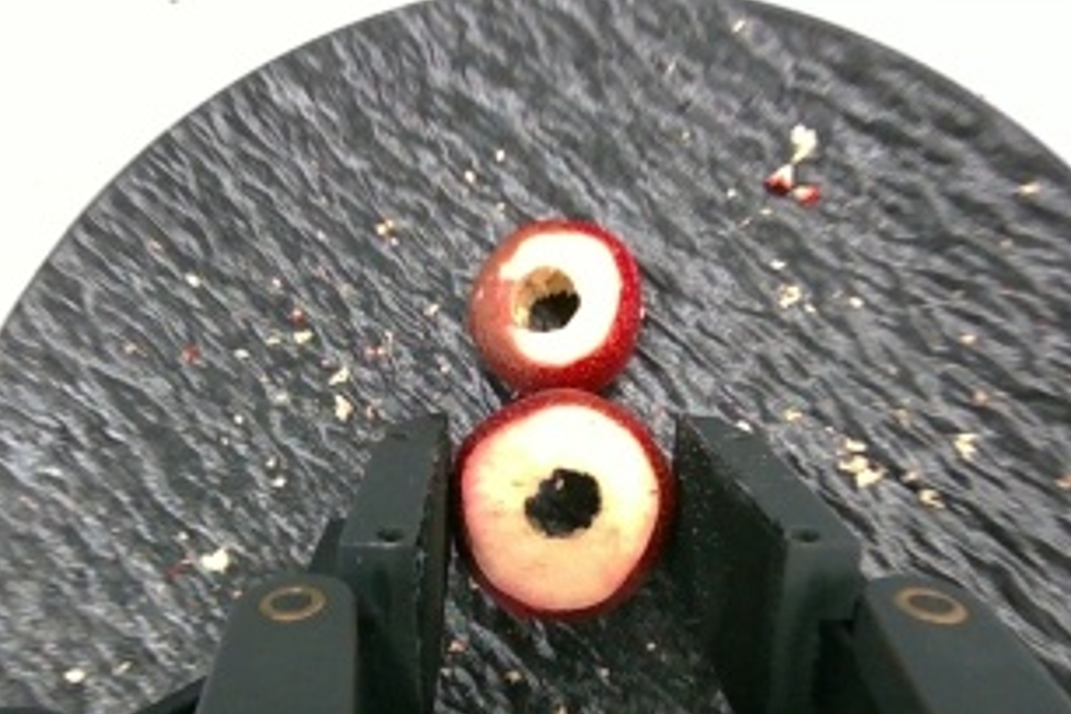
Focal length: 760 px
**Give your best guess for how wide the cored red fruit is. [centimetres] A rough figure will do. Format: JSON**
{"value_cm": 3}

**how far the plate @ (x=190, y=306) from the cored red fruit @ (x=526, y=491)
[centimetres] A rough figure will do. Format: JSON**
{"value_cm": 8}

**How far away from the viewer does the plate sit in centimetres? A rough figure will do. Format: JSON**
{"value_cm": 14}

